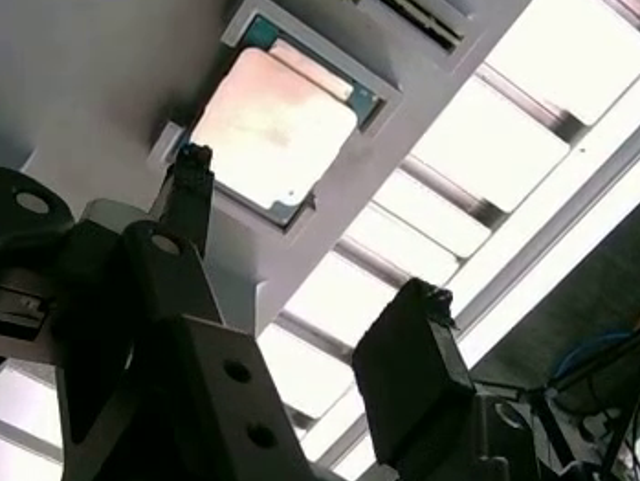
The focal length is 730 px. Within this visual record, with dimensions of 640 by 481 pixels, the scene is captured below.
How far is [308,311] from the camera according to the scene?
0.293m

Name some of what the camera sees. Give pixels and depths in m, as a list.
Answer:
- cpu (275, 127): 0.234 m

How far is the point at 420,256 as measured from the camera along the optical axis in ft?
0.936

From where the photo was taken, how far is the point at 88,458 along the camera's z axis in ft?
0.310

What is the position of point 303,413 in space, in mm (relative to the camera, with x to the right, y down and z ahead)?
(-7, 77, 320)

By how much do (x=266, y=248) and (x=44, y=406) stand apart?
12.8 centimetres

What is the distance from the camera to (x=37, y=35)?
230 millimetres

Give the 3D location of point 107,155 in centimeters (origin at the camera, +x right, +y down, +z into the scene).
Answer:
(-7.4, -2.9, 24.9)

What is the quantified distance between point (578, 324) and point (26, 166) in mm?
1255

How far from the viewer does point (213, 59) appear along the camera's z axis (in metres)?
0.238

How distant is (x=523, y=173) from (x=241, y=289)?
0.359 ft

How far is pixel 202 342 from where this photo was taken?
8.8cm

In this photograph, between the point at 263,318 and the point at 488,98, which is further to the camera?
the point at 263,318

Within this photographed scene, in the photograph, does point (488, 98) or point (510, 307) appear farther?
point (510, 307)

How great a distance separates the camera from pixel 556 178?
0.896 feet

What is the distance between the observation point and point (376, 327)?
0.505 feet

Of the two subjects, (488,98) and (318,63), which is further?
(488,98)

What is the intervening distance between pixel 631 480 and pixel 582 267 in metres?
0.386
